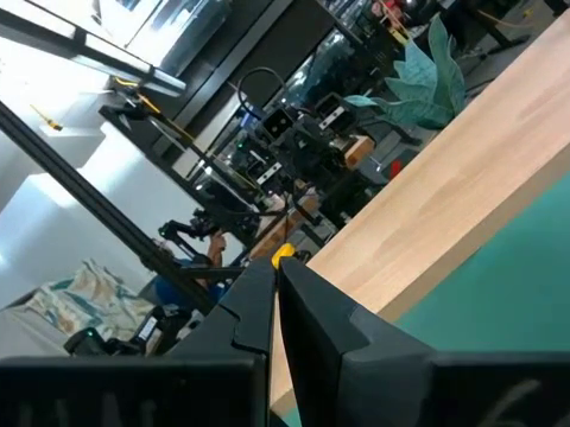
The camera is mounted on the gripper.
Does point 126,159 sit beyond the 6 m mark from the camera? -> no
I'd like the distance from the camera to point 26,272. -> roughly 3.65 m
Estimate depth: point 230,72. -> roughly 3.73 m
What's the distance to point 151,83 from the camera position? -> roughly 3.48 m
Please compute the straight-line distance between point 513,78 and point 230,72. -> roughly 3.69 m
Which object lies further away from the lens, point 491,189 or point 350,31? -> point 350,31
